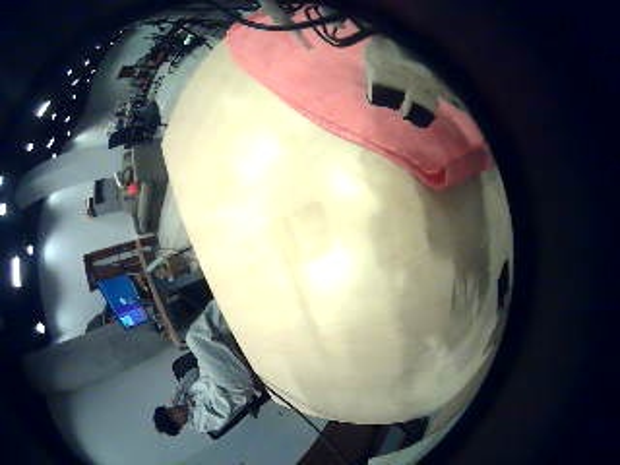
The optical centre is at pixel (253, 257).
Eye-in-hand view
**What's the z-distance of point x=266, y=198 from the camera?**
13.9 centimeters

**Is the distance from the camera to point x=351, y=293 smaller than the distance from the camera to point x=250, y=279? Yes or no?**
yes

**Does point x=225, y=376 appear closer to the camera than point x=179, y=266 in this picture? Yes or no?**
yes

**Work out how far point x=140, y=200 is from the camera's viewpoint.**
226.7 centimeters

**What is the depth value of point x=121, y=287?**
109.3 centimeters

**How far from point x=225, y=376 is point x=266, y=198?**
94.2 centimeters

